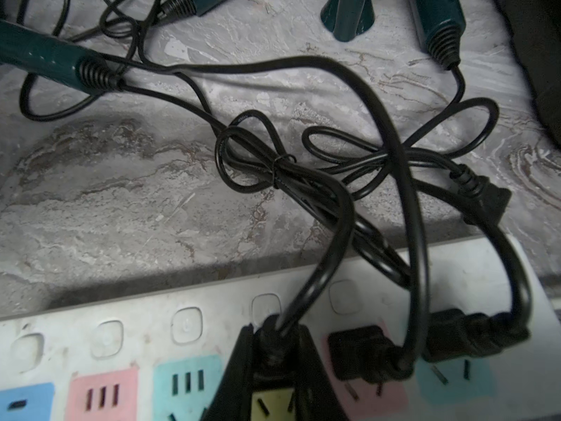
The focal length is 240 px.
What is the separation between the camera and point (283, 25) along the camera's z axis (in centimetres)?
24.5

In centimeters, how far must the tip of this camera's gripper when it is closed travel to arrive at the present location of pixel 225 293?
4.4

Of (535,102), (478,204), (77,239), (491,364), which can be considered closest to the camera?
(491,364)

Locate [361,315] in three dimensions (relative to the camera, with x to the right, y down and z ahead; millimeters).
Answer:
(40, 49, 118)

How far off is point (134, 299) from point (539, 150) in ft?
1.00

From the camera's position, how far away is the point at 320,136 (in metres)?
0.20

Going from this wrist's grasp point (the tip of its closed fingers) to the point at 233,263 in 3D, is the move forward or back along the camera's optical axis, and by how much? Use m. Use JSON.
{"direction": "forward", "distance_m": 0.068}

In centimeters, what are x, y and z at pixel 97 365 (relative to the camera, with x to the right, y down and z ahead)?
(-9.0, 7.1, 11.6)

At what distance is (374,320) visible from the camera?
0.387 ft

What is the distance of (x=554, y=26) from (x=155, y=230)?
33.4 cm

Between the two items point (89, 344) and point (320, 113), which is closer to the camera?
point (89, 344)

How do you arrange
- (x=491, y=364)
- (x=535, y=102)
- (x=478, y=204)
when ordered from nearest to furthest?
1. (x=491, y=364)
2. (x=478, y=204)
3. (x=535, y=102)

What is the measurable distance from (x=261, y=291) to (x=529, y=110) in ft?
0.86

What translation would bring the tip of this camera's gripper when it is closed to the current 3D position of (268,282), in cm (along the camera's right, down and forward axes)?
(-0.6, -1.2, 3.3)

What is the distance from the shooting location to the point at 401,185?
7.6cm

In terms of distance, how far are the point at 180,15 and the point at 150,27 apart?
0.04 metres

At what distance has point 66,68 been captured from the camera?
0.19 metres

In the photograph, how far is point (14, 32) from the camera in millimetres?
198

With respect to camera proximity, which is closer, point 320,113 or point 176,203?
point 176,203

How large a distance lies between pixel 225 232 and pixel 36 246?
0.14m

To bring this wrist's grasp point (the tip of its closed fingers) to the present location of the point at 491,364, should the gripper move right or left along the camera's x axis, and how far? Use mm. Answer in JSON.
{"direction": "right", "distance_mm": 101}

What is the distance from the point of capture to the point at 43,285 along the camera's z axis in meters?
0.16

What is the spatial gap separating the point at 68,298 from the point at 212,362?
0.384 feet

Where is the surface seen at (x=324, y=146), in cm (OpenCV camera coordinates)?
(3.6, -4.9, 19.3)

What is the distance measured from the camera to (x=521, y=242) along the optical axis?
0.541 feet

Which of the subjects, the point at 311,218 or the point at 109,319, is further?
the point at 311,218

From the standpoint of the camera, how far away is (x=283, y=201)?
17.9 cm
